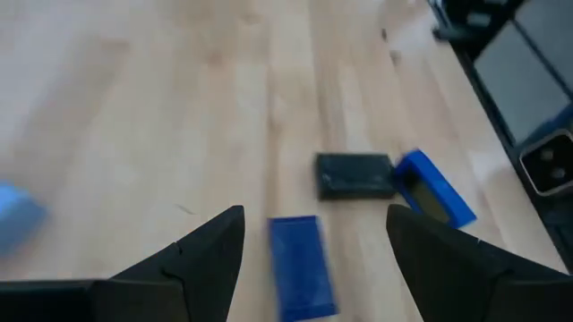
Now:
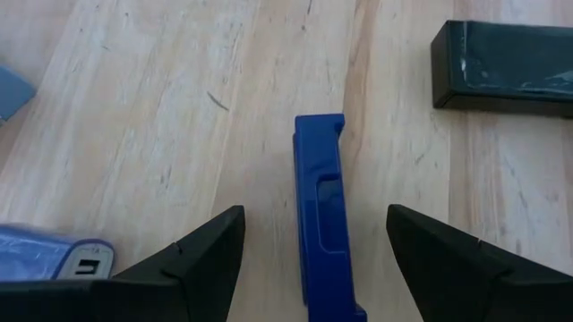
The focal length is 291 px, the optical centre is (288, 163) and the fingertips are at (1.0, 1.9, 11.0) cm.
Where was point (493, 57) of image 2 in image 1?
[339, 172]
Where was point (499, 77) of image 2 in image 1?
[344, 182]
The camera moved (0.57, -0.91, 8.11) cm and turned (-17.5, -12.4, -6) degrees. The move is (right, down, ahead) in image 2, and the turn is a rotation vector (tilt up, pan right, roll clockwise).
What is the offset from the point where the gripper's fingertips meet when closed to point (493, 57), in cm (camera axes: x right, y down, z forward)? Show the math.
Same point in image 1: (339, 172)
Lens distortion: small
Corrected for the turn = (339, 172) rotated by (17.5, 12.4, 6) degrees = (415, 88)
Disparity in x = 415 - 493 = -78 px
Pixels from centre = 415 - 288 = 127 px
Depth = (focal length * move right - pixels from centre * move ahead) / disparity = (291 * 0.57 - 127 * 8.11) / (-78) = (165.87 - 1029.97) / (-78) = -864.1 / (-78) = 11.1 cm
Right of the camera = (x - centre x) * depth / focal length = (493 - 288) * 11.1 / 291 = 7.8 cm
Down from the camera = (y - centre y) * depth / focal length = (57 - 163) * 11.1 / 291 = -4.0 cm
Offset = (right, down, depth) - fingertips = (7.8, -4.0, 11.1) - (1.0, 1.9, 11.0) = (6.8, -5.9, 0.1) cm
Between the fingers? no
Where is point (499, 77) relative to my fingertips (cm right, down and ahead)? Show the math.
Same point in image 1: (344, 182)
Lens distortion: small
Corrected for the turn = (344, 182) rotated by (17.5, 12.4, 6) degrees = (418, 100)
Disparity in x = 418 - 499 = -81 px
Pixels from centre = 418 - 288 = 130 px
Depth = (focal length * move right - pixels from centre * move ahead) / disparity = (291 * 0.57 - 130 * 8.11) / (-81) = (165.87 - 1054.3) / (-81) = -888.43 / (-81) = 11.0 cm
Right of the camera = (x - centre x) * depth / focal length = (499 - 288) * 11.0 / 291 = 8.0 cm
Down from the camera = (y - centre y) * depth / focal length = (77 - 163) * 11.0 / 291 = -3.3 cm
Offset = (right, down, depth) - fingertips = (8.0, -3.3, 11.0) - (1.0, 1.9, 11.0) = (7.0, -5.2, 0.0) cm
Between the fingers? no
